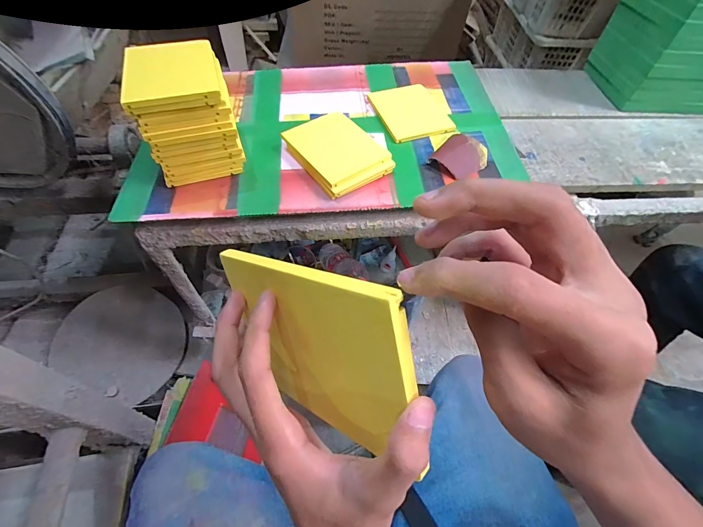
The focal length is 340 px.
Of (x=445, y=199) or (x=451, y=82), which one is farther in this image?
(x=451, y=82)

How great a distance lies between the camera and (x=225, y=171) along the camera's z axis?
514 mm

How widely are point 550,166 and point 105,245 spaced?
1263mm

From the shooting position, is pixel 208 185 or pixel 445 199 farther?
pixel 208 185

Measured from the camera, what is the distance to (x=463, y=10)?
3.708ft

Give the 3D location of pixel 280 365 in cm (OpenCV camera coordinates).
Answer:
(-4.7, 6.8, 23.0)

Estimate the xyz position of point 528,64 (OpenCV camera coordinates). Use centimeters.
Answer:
(48.2, -54.2, 93.7)

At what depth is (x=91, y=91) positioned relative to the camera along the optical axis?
2.222 feet

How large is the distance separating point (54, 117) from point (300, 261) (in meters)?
0.479

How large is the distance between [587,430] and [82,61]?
0.813 metres

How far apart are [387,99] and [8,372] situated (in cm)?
63.7

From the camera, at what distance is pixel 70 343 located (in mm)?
860

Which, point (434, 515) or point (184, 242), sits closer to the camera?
point (434, 515)

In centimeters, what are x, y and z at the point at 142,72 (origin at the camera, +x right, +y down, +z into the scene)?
(-26.6, -24.3, 43.8)

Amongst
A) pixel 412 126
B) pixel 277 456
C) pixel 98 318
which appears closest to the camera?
pixel 277 456

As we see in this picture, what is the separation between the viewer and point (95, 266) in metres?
1.095

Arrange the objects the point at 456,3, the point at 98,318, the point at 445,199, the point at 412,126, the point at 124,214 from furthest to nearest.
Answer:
the point at 456,3
the point at 98,318
the point at 412,126
the point at 124,214
the point at 445,199

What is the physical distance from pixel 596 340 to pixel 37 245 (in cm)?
151.5

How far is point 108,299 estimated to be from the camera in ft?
2.978

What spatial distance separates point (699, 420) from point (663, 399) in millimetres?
39

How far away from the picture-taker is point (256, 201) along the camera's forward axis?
0.489 m

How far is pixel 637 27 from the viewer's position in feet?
2.004

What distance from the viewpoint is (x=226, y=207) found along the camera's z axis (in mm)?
486
